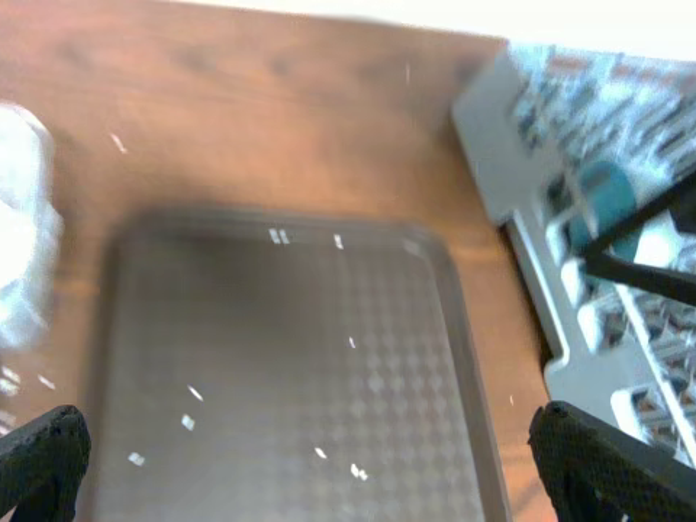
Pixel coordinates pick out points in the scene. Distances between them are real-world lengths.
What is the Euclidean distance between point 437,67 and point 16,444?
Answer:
60.5 centimetres.
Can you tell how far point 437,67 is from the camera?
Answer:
58.8 centimetres.
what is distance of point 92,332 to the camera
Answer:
31.6 centimetres.
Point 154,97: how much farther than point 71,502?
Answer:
33.8 centimetres.
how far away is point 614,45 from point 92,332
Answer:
81.9 centimetres.
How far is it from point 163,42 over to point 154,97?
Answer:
7.4 centimetres.
